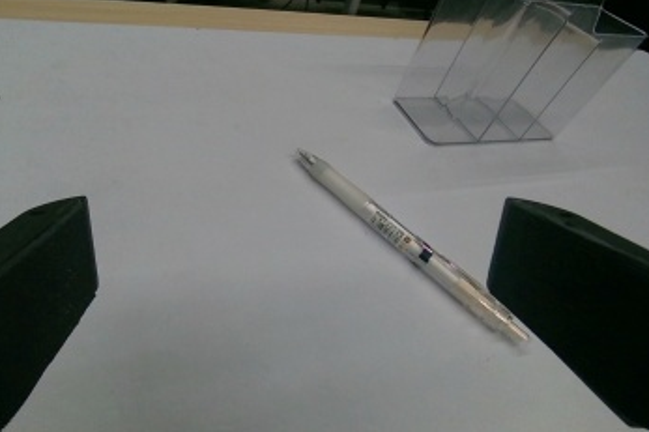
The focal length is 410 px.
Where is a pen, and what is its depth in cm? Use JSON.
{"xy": [440, 268], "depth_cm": 20.0}
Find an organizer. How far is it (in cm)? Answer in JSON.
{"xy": [522, 49], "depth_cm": 24.1}
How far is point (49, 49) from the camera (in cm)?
28.2
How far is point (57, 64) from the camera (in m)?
0.271
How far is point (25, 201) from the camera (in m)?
0.192
